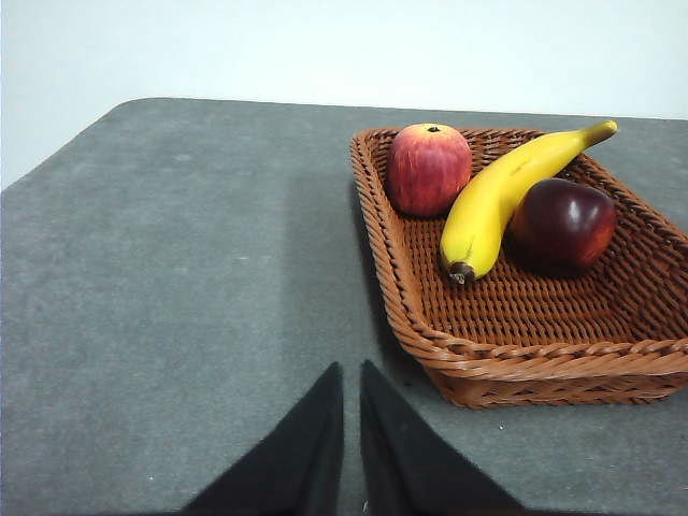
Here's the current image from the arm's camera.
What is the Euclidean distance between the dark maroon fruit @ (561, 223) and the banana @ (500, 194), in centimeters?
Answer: About 6.1 centimeters apart.
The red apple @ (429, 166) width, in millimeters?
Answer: The red apple @ (429, 166): about 67 millimeters.
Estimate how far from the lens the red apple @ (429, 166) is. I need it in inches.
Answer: It's 14.9 inches away.
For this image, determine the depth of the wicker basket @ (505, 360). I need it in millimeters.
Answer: Roughly 212 millimeters from the viewpoint.
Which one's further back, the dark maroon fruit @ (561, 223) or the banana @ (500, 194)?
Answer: The more distant is the banana.
